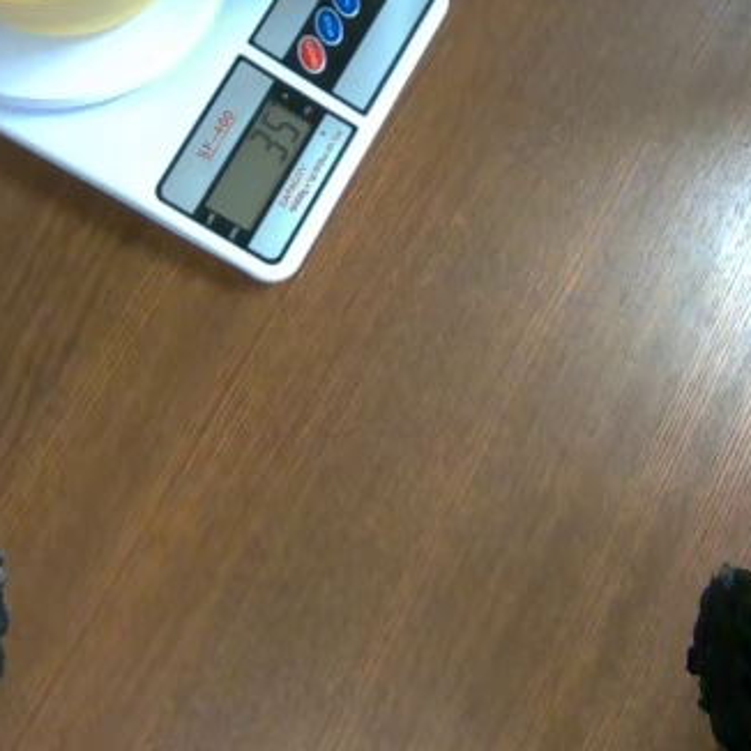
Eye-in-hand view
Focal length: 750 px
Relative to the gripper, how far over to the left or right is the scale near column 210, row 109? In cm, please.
6.0 cm left.
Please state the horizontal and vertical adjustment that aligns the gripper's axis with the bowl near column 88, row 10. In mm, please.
92 mm left, then 61 mm up.
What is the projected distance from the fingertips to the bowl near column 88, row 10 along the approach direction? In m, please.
0.203 m.
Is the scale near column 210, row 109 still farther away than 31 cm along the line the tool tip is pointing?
No.
